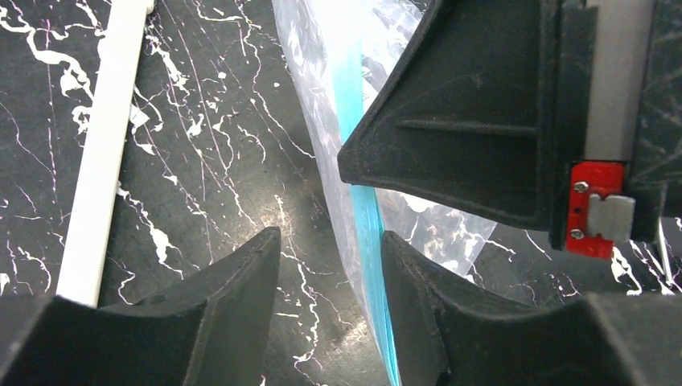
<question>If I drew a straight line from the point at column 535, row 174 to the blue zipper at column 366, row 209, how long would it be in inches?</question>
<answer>3.0</answer>
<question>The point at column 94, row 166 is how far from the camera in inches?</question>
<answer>10.1</answer>
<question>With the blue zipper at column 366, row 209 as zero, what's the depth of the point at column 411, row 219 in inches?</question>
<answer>6.6</answer>
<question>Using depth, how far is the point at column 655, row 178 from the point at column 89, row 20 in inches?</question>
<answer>15.4</answer>
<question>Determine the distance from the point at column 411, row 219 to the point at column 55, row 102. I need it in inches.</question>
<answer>12.5</answer>
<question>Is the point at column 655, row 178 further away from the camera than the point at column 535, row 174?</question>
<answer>no</answer>
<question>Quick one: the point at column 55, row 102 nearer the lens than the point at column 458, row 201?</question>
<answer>no</answer>
